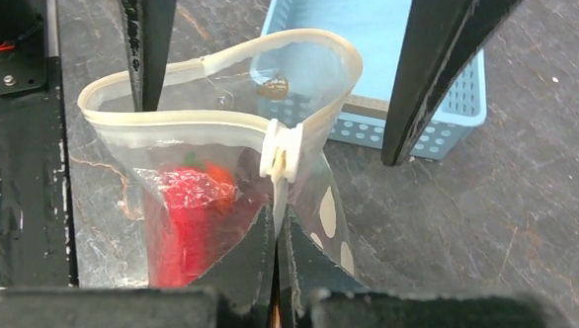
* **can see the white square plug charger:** False.
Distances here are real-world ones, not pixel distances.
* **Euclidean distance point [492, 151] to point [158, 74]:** 15.8 in.
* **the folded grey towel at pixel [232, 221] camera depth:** No folded grey towel in view.
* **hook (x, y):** Not in this picture.
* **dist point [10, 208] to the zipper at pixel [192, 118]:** 13.3 in.
